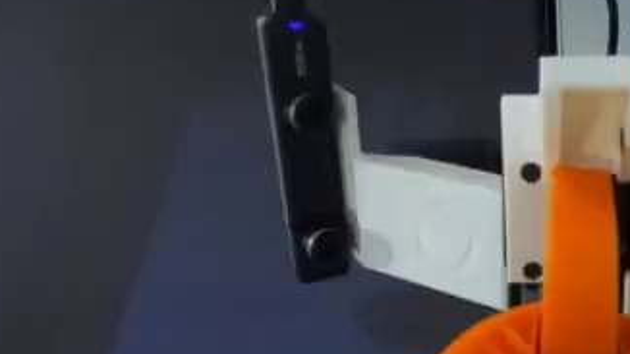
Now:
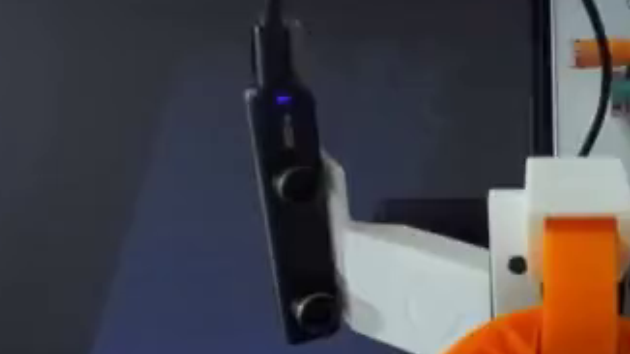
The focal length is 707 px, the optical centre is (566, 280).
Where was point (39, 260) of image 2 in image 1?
[53, 287]
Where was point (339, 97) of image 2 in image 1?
hidden
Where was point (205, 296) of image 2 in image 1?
[216, 322]
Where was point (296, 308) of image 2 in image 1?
[306, 243]
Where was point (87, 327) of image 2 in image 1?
out of view
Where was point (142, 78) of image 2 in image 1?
[158, 109]
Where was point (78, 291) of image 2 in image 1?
[90, 318]
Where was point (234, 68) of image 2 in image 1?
[248, 99]
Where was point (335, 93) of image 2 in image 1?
hidden
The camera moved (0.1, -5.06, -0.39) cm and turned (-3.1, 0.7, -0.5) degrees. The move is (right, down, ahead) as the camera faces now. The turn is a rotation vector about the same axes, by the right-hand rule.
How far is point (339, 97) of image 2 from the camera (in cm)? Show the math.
Match in image 1: hidden, so can't triangulate
Estimated depth ≈ 246.3 cm
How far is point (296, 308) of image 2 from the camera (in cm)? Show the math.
Match in image 1: (306, 243)
Lens distortion: small
With the camera's turn undone = (306, 243) rotated by (3.1, -0.7, 0.5) degrees = (295, 202)
Parallax in y = 202 - 308 = -106 px
Pixels from centre = 202 - 280 = -78 px
Depth = (focal length × move down - pixels from centre × move ahead) / parallax = (707 × (-5.06) - (-78) × (-0.39)) / (-106) = (-3577.42 - 30.42) / (-106) = -3607.84 / (-106) = 34.0 cm
